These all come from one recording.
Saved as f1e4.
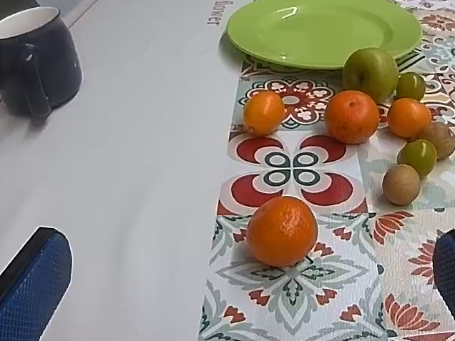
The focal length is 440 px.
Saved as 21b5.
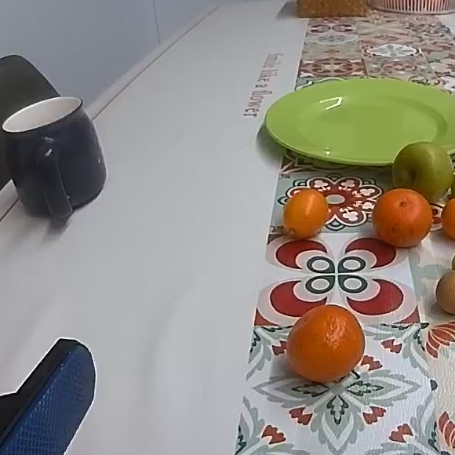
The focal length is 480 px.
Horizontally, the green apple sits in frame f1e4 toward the right.
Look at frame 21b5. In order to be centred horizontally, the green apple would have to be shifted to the left.
